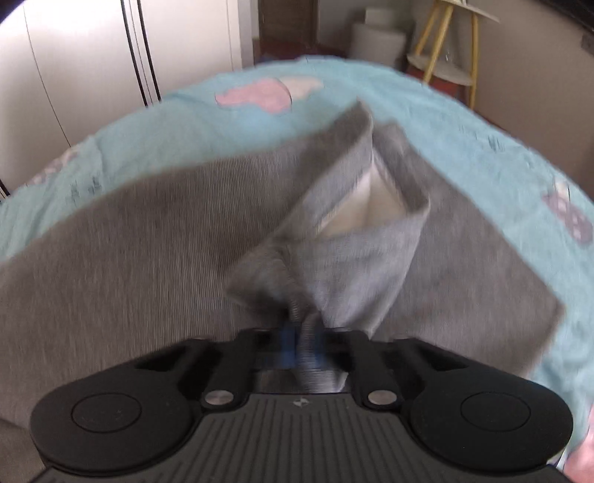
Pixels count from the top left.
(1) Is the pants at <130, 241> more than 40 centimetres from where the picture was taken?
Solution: no
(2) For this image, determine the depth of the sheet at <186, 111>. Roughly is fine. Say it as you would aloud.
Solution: twenty-eight centimetres
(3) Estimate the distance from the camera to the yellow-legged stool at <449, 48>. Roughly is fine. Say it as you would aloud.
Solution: one hundred ten centimetres
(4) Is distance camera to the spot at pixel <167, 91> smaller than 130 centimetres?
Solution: yes
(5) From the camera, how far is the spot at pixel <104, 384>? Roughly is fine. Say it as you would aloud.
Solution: five centimetres
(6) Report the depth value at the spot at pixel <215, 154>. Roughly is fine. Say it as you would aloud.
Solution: twenty-three centimetres
